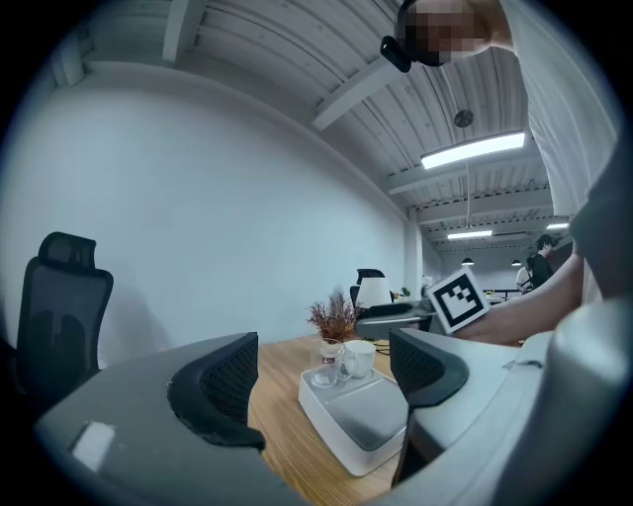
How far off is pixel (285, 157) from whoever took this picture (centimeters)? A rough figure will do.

122

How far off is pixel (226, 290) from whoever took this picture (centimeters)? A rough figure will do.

91

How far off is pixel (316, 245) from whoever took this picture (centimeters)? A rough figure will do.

142

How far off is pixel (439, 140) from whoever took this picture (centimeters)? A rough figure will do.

134

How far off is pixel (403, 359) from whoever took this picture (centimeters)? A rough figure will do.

7

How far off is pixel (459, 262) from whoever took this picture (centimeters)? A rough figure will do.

381

